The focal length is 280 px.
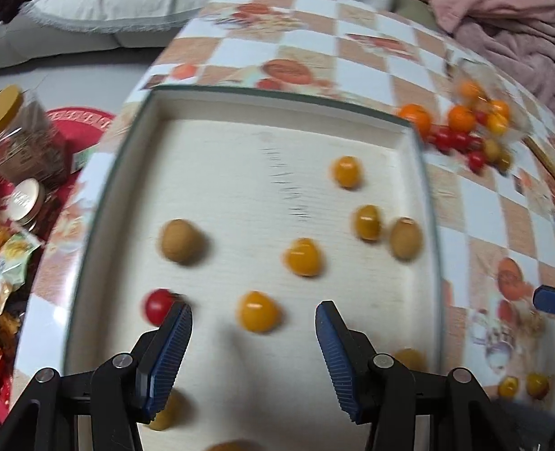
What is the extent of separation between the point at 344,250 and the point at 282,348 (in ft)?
0.243

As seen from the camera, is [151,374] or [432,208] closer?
[151,374]

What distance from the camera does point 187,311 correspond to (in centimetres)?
10.9

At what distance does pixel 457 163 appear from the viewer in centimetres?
23.6

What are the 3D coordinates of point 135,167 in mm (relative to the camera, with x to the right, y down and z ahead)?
(-100, -42, 176)

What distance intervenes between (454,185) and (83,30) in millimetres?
1277

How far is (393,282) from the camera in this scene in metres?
0.176

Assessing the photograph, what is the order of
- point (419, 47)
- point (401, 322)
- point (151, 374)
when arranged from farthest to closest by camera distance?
1. point (419, 47)
2. point (401, 322)
3. point (151, 374)

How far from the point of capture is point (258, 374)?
0.142 metres

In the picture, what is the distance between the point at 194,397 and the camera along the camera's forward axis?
132 mm

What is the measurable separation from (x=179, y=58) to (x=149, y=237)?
0.683 ft

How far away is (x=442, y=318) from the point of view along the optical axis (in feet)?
0.458

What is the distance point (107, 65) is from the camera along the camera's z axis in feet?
3.308

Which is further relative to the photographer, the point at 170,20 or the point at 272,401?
the point at 170,20

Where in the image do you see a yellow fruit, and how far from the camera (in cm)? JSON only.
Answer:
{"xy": [258, 310], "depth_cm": 13.8}

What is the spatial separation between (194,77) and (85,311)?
0.227m

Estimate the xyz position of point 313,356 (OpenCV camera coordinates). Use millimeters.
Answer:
(22, 77, 150)

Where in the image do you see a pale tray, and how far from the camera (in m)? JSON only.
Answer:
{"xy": [426, 205], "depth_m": 0.173}

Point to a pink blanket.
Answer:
(513,16)

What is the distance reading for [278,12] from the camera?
0.316 meters
